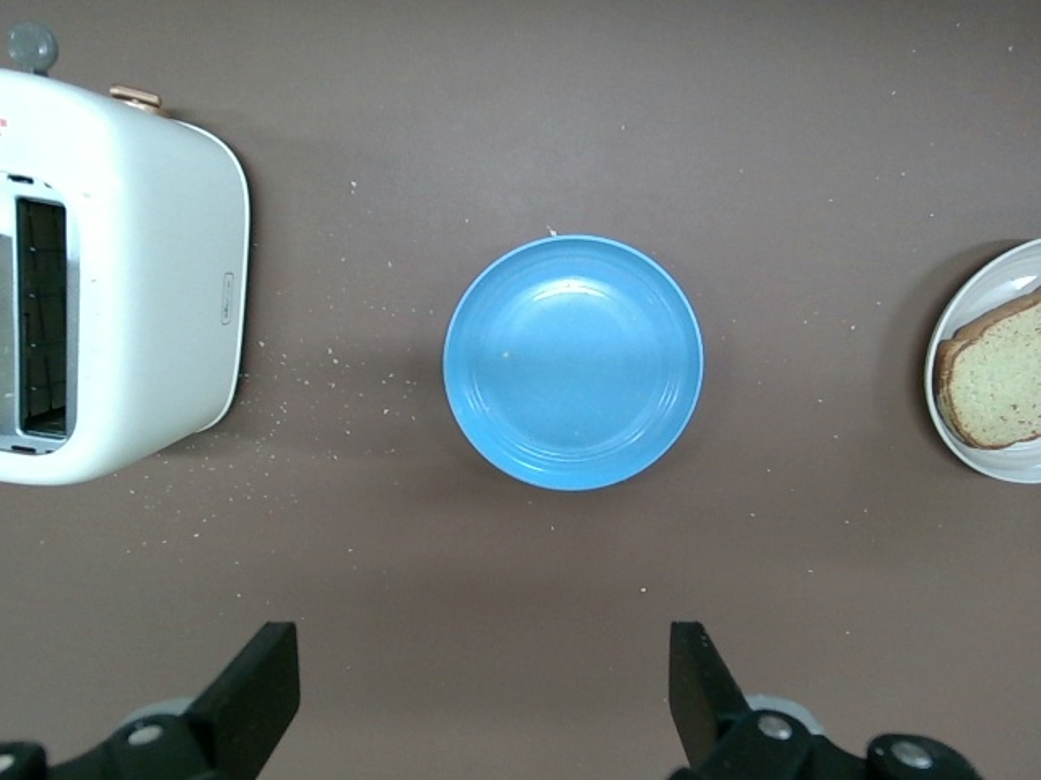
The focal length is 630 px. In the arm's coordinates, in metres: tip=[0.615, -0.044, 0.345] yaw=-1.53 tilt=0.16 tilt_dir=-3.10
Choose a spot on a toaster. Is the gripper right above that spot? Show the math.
Toaster: at (124, 202)
Going straight down, the gripper lands at: (513, 370)
Error right in the image ≈ -0.197 m
Error up in the image ≈ 0.124 m
Image right, in the arm's axes = (cos(yaw), sin(yaw)) = (cos(-1.53), sin(-1.53)) = (0.041, -0.999)
Image up, in the arm's axes = (-sin(yaw), cos(yaw)) = (0.999, 0.041)
Move = error right × image right + error up × image up = -0.197 × (0.041, -0.999) + 0.124 × (0.999, 0.041) = (0.116, 0.202) m
Target = tip + move = (0.615, -0.044) + (0.116, 0.202) = (0.731, 0.158) m
Length of the move = √(0.116² + 0.202²) = 0.233 m
Lined up (within 0.02 m)? 0.233 ≥ 0.02, so no
